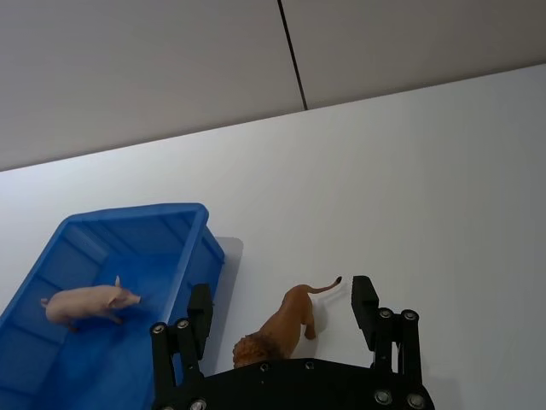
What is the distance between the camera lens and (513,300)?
255 millimetres

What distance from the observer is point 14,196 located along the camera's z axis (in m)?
0.572

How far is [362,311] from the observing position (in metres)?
0.157

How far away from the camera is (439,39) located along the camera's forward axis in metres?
0.402

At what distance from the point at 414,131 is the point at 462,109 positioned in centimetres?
6.3

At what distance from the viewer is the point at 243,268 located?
0.349 m

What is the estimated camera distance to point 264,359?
22.1cm

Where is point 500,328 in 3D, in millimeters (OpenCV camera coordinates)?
(170, 91, 247)

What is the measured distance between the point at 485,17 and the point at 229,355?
1.489 ft

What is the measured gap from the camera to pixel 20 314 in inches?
12.11

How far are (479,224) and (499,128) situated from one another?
13.0cm

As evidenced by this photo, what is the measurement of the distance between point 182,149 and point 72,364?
311mm

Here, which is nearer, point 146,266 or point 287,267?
point 287,267

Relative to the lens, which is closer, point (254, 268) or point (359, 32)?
point (254, 268)

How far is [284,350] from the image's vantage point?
0.234 m

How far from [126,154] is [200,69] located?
0.639 ft

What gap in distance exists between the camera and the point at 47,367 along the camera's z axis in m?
0.326

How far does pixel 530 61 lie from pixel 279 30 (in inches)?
12.22

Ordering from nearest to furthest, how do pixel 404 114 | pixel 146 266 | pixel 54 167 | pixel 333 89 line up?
pixel 146 266
pixel 404 114
pixel 333 89
pixel 54 167

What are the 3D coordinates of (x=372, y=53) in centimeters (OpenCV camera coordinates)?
(12.8, -19.3, 42.3)

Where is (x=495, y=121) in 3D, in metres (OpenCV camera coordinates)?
(0.247, -0.092, 0.367)

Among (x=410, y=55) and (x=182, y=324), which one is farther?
(x=410, y=55)

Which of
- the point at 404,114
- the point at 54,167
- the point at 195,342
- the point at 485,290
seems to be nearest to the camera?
the point at 195,342
